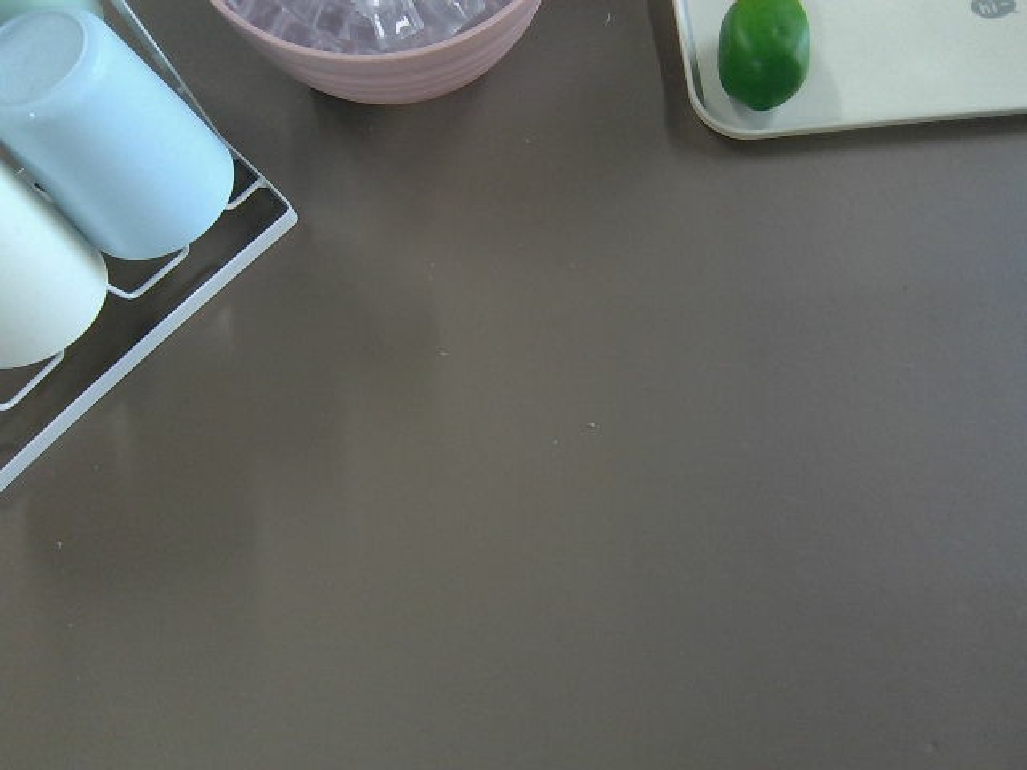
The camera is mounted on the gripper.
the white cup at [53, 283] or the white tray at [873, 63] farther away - The white tray
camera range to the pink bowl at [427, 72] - 36.6 cm
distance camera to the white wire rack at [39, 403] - 40.6 cm
